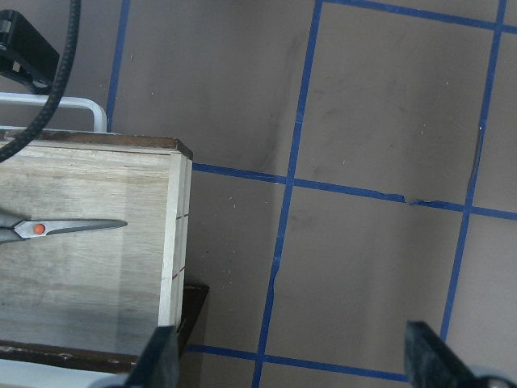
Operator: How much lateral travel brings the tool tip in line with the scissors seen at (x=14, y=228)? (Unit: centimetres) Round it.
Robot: 25 cm to the left.
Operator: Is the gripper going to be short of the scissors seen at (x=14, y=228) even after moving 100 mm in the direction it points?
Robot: Yes.
